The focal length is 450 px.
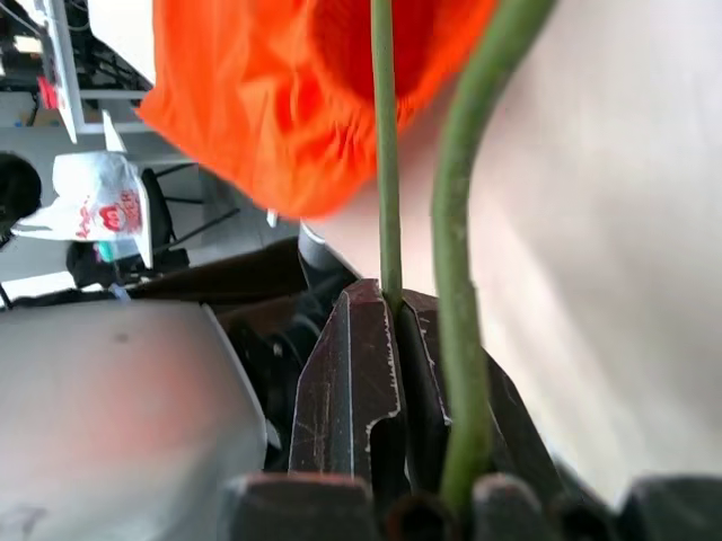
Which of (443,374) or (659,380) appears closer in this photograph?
(443,374)

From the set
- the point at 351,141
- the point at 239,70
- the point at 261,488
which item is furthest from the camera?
the point at 239,70

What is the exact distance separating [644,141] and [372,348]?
0.290ft

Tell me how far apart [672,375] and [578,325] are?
2.5 cm

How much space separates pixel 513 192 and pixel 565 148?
0.020 meters

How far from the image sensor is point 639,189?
0.108 m

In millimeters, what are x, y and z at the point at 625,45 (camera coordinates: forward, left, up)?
(104, -64, 53)

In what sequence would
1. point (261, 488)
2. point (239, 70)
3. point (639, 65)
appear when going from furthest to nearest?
point (239, 70) → point (639, 65) → point (261, 488)

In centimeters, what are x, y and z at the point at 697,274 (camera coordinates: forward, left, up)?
(10.2, -7.9, -0.1)

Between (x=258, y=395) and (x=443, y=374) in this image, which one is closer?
(x=443, y=374)

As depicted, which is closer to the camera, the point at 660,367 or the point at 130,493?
the point at 660,367

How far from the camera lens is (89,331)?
0.894ft

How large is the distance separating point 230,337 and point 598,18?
0.933 ft

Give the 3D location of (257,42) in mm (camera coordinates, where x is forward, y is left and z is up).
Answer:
(212, 47, 109)

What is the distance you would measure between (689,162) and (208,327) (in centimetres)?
27.8

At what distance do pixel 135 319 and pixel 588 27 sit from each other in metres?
0.285

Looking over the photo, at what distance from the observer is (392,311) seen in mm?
78

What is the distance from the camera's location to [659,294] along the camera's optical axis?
110mm

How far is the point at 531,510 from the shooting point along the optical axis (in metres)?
0.049

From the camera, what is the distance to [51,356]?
0.830 ft

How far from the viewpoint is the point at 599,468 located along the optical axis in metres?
0.131

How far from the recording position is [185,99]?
0.965 ft

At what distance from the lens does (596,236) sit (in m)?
0.119
